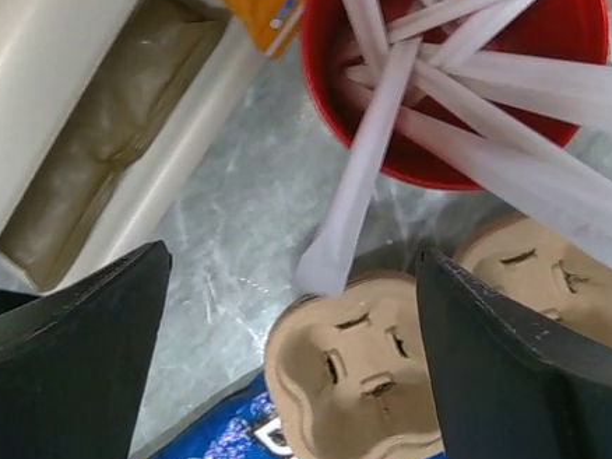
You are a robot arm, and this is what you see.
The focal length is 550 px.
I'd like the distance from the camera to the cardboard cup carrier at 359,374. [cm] 34.5cm.
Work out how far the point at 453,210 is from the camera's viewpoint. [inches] 13.7in.
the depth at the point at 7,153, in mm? 136mm.
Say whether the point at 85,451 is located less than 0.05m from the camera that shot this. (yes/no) No.
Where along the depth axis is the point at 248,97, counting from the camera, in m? 0.344m.
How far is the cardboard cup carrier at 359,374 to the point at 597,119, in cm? 22.2cm.
